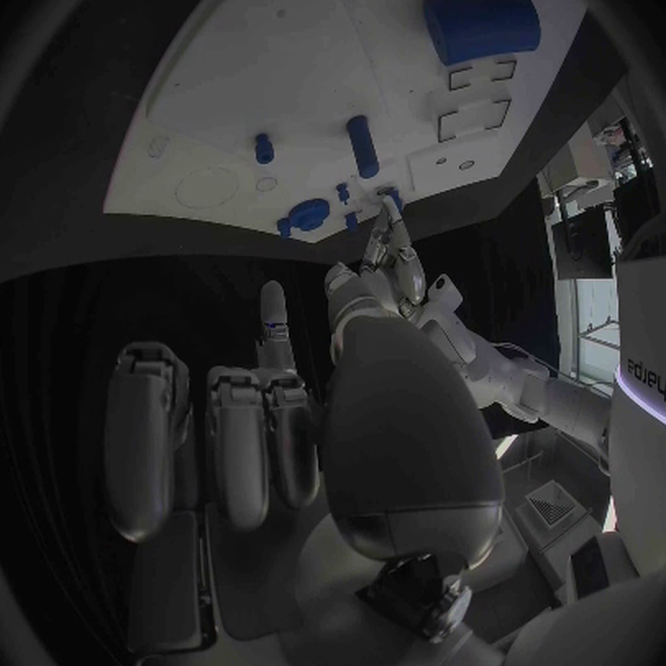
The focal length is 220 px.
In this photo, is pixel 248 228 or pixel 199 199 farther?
pixel 248 228

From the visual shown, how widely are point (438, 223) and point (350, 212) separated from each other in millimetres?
354

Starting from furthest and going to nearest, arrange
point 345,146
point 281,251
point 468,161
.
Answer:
point 281,251, point 468,161, point 345,146

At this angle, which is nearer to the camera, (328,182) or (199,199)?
(199,199)

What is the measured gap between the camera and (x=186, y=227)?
0.744ft

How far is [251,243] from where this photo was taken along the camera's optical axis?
365 mm

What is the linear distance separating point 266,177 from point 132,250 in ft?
0.63

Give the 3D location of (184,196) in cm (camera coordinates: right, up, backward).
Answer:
(-14.3, 11.0, -17.0)

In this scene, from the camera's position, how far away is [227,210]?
9.09 inches

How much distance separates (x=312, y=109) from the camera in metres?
0.12

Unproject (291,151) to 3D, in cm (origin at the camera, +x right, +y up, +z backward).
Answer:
(-3.3, 12.1, -15.8)

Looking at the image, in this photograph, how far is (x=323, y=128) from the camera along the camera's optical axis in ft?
0.47

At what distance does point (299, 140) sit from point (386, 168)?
130mm

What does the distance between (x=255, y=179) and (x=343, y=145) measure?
3.68 inches

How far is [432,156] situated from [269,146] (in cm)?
19.5

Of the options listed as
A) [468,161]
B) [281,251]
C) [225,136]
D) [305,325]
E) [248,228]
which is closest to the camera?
[225,136]

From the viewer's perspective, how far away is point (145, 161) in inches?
4.23

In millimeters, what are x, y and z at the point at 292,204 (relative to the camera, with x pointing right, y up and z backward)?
(-52, 140, -276)

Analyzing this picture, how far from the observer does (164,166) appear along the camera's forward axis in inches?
4.89

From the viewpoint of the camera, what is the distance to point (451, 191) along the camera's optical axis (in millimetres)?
349

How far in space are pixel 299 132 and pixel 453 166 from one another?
22.5cm

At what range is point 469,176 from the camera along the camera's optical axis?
0.28 metres

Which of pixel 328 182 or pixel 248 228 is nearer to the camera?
pixel 328 182
